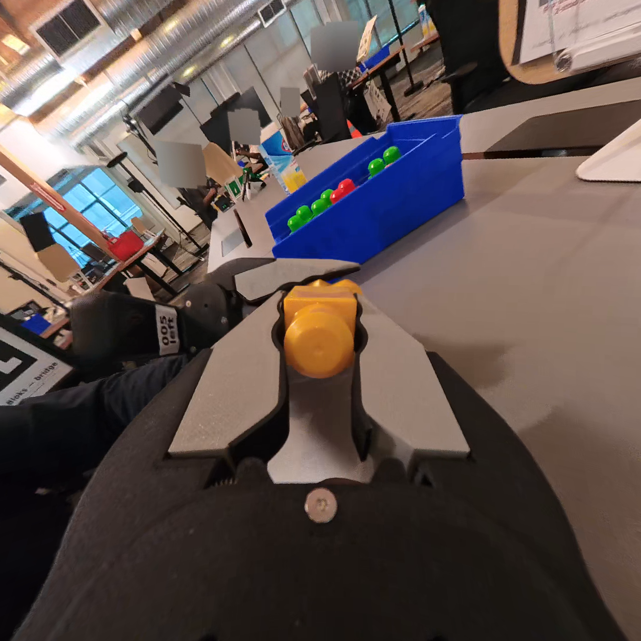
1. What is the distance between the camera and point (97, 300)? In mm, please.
158 mm.
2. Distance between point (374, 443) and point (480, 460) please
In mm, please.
24 mm.
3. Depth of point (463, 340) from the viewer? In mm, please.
236 mm.
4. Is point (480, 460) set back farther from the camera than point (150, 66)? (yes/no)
No.
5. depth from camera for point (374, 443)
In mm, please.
71 mm.
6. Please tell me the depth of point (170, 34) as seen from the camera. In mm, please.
4255 mm.
